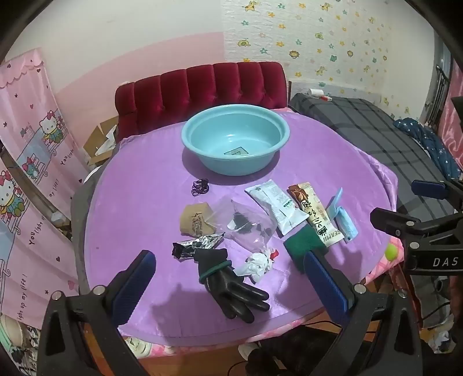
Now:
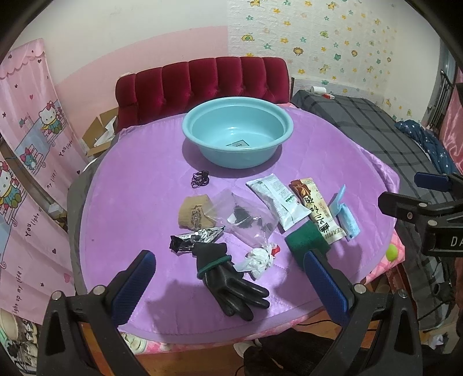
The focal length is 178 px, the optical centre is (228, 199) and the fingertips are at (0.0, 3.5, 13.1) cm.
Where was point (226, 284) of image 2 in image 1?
[227, 288]
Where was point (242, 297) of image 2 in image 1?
[242, 300]
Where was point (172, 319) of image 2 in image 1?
[175, 322]
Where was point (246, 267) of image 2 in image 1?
[246, 271]
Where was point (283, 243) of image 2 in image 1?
[282, 247]
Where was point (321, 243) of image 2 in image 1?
[320, 245]
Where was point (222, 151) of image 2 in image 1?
[221, 160]
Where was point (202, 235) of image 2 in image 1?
[203, 241]
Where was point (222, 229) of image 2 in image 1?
[222, 235]
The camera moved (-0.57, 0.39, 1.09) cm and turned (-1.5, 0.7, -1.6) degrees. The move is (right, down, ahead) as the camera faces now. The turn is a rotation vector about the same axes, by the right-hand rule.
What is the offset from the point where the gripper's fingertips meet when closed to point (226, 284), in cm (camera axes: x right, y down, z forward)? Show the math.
Match in image 1: (227, 288)
Lens distortion: small
Without the rotation = (227, 288) rotated by (1.5, -0.7, 1.6) degrees = (222, 282)
Disparity in x = 222 - 226 = -4 px, too small to triangulate
Depth by eye ~ 24.5 cm
Right of the camera ~ -0.2 cm
Down from the camera ~ 12.6 cm
Offset = (right, down, depth) - fingertips = (-0.2, 12.6, 24.5) - (0.0, 3.5, 13.1) = (-0.2, 9.1, 11.4) cm
Between the fingers? no
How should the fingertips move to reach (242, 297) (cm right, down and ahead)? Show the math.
Match in image 1: (242, 300)
Lens distortion: too large to triangulate
Depth by eye ~ 24.2 cm
Right of the camera ~ 2.1 cm
Down from the camera ~ 14.8 cm
Offset = (right, down, depth) - fingertips = (2.1, 14.8, 24.2) - (0.0, 3.5, 13.1) = (2.1, 11.3, 11.1) cm
Between the fingers? no
